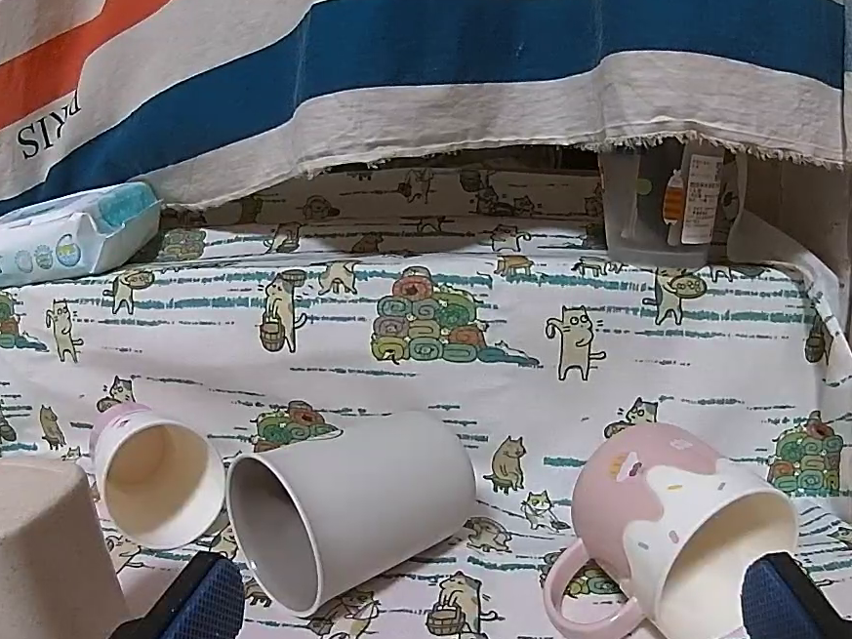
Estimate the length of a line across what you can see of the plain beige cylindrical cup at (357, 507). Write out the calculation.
Physical size ~ 7.0 cm
Edge pixels: (318, 439), (391, 567)
Size in pixels = sqrt((391 - 318)**2 + (567 - 439)**2) = 147 px
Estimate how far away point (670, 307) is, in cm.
39.2
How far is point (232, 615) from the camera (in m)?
0.102
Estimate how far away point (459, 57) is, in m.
0.341
